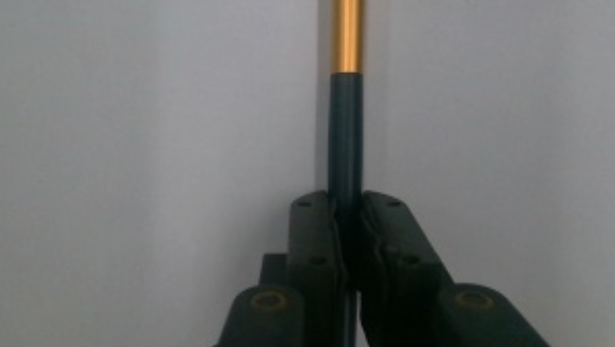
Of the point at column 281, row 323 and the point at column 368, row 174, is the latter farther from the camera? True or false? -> true
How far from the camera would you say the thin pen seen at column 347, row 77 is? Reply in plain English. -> I'd say 3.8 inches.
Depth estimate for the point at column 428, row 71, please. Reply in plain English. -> Around 4.2 inches.
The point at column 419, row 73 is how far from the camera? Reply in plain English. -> Roughly 4.2 inches from the viewpoint.
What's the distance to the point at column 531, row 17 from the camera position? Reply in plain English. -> 4.3 inches from the camera.
